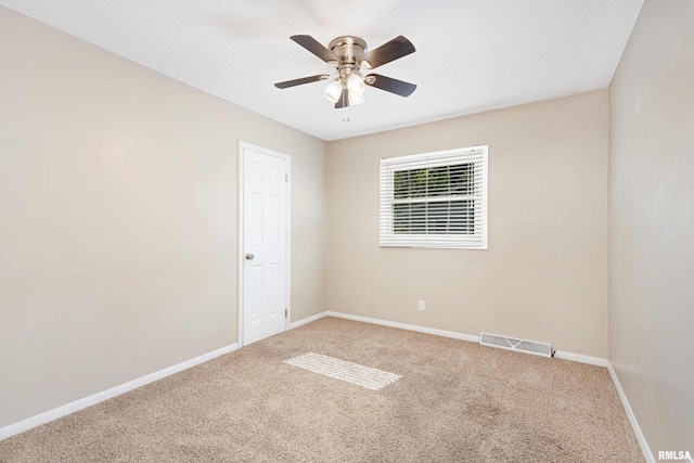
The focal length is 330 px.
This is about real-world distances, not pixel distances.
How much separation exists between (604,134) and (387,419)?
125 inches

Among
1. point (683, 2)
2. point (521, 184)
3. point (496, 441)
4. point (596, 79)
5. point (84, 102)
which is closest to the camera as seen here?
point (683, 2)

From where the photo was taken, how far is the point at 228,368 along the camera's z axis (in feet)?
10.0

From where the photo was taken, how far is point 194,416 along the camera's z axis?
2.24 m

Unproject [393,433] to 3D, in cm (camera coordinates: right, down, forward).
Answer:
(29, 127, 206)

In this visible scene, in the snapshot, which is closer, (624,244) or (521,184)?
(624,244)

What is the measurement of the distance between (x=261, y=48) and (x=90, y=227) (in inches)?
71.6

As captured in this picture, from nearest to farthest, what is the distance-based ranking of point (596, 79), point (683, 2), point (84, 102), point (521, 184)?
1. point (683, 2)
2. point (84, 102)
3. point (596, 79)
4. point (521, 184)

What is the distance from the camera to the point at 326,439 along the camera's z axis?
2.00m

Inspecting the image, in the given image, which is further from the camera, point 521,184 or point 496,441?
point 521,184

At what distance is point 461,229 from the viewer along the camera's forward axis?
3.88 meters

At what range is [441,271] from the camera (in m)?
3.98

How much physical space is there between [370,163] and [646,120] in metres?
3.03

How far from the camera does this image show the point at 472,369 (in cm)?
303

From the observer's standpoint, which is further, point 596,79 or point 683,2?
point 596,79

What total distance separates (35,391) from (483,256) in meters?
3.97

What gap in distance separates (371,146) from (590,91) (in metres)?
2.44

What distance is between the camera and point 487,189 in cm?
369

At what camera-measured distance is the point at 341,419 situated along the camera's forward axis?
2223mm

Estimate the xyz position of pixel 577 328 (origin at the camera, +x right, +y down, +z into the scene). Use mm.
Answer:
(2255, 944, 3217)

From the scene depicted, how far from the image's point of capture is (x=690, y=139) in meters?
1.30

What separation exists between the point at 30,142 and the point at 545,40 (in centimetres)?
353

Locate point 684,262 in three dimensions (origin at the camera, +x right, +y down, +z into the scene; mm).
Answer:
(1383, 129, 1346)
